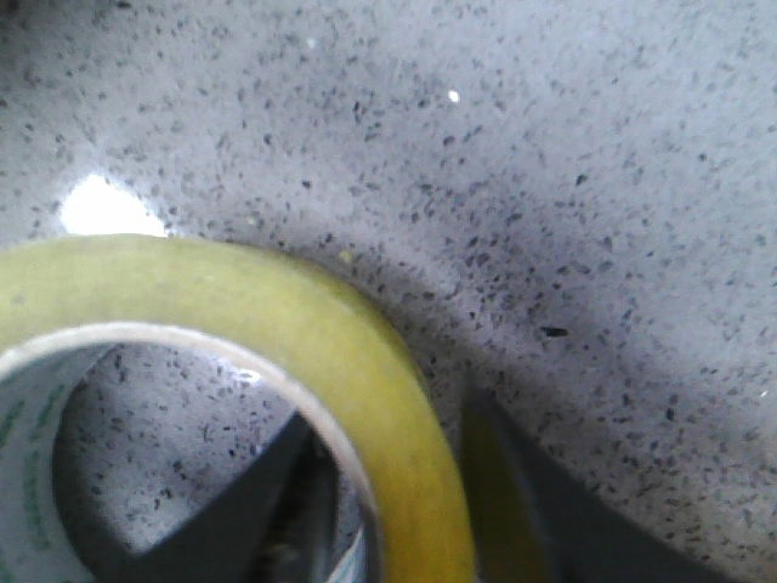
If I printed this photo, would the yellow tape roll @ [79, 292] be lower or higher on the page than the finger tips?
Higher

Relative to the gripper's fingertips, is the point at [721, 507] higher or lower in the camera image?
Lower

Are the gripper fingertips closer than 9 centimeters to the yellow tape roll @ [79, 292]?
Yes

